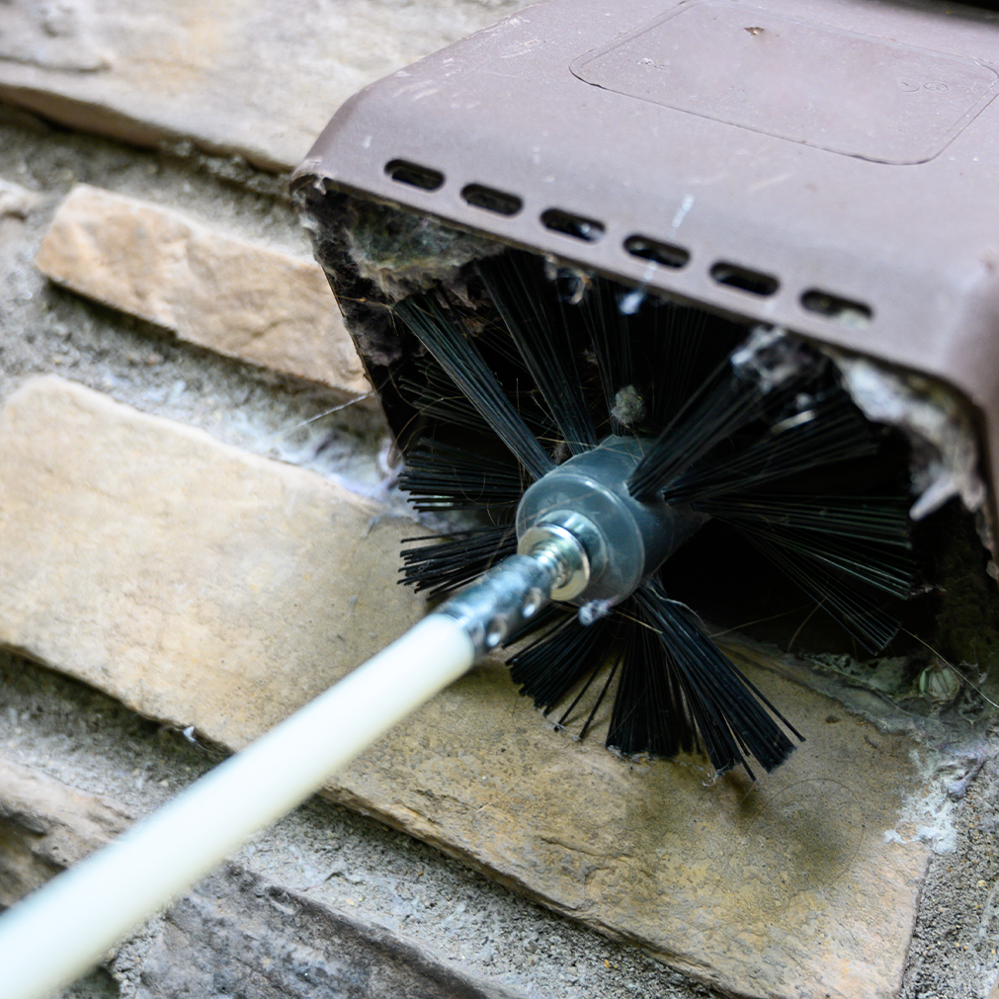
1. the black bristle brush broader than 7.5 centimetres
Yes or no?
Yes
2. What gripper opening do I need for the brush head hub? [centimeters]
~2.6 centimetres
3. Estimate depth: the brown plastic vent cover. [centimeters]
~25.8 centimetres
